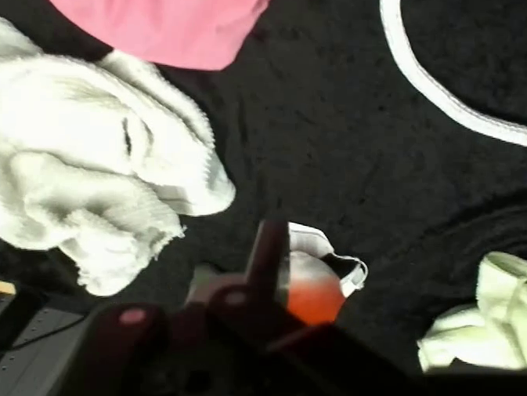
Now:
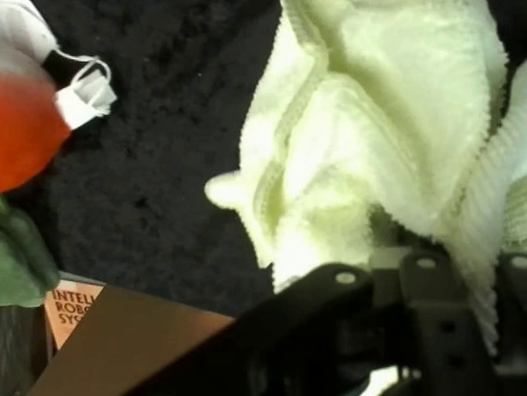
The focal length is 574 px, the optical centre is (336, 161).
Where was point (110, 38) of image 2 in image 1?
[364, 248]
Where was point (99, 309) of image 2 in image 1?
hidden
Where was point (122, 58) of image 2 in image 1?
[368, 256]
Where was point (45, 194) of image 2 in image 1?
hidden
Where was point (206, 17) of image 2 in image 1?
[422, 242]
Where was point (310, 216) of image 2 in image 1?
out of view
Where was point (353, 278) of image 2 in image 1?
on the gripper
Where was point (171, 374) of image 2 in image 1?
on the gripper
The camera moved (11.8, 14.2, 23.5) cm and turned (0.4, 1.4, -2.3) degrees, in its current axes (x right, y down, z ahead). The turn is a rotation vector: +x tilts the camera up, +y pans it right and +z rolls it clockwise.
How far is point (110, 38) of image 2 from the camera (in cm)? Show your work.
Match in image 1: (364, 248)
Lens distortion: small
Corrected for the turn = (364, 248) rotated by (-0.4, -1.4, 2.3) degrees = (346, 253)
Parallax in x = 346 - 110 = 236 px
Pixels from centre = 346 - 336 = 10 px
Depth = (focal length * move right - pixels from centre * move ahead) / parallax = (574 * 11.8 - 10 * 23.5) / 236 = (6773.2 - 235) / 236 = 6538.2 / 236 = 27.7 cm
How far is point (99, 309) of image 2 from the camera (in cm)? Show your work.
Match in image 1: hidden, so can't triangulate
Depth ~ 80.5 cm
